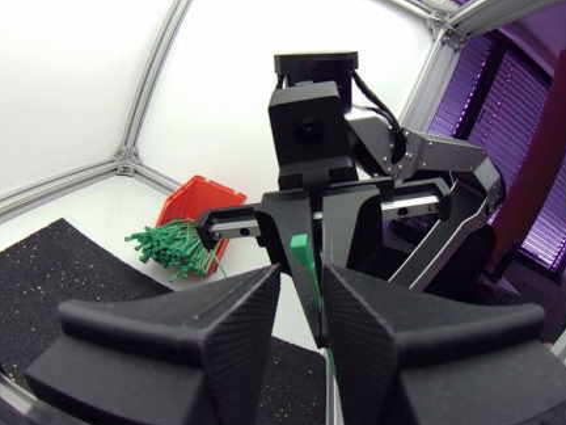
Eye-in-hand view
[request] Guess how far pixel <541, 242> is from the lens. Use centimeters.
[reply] Maybe 231.5 centimeters.
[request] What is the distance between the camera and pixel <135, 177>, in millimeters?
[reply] Approximately 831 millimeters.
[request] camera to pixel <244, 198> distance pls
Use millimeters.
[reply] Its depth is about 720 millimeters.
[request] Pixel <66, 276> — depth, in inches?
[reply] Approximately 15.4 inches.
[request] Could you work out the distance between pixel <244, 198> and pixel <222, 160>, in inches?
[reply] Best guess: 6.6 inches.
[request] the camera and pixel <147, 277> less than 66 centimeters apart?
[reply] Yes.
